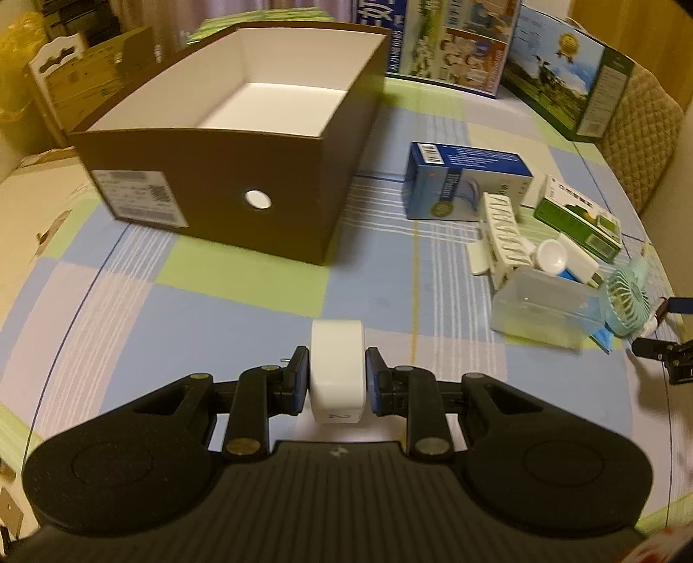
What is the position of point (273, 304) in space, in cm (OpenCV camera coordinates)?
(-5.1, 2.2, 24.5)

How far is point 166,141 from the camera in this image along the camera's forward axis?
189 mm

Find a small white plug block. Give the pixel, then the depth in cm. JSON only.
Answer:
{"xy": [337, 370], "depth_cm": 13.4}

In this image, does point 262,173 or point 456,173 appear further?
point 456,173

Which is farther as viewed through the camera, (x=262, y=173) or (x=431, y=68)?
(x=431, y=68)

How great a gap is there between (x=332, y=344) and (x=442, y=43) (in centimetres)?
54.8

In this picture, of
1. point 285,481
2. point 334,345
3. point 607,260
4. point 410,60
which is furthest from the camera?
point 410,60

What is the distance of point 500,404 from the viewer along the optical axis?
80 mm

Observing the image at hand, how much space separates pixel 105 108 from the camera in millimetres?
229

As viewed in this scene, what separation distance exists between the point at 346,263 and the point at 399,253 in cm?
4.8

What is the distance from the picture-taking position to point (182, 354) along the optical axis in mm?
216

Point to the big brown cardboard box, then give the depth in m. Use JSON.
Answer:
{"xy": [224, 182], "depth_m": 0.212}

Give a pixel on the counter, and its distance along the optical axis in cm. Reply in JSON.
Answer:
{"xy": [242, 277], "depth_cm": 25.8}

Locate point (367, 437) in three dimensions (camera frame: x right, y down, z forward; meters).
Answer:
(0.018, 0.104, 0.189)

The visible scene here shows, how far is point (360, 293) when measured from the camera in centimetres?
25.4

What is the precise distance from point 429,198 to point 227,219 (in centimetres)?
17.8

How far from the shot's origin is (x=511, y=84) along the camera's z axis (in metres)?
0.524

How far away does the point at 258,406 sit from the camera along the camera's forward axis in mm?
78

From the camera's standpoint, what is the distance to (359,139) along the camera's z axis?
30.9cm

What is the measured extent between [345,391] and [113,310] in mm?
225
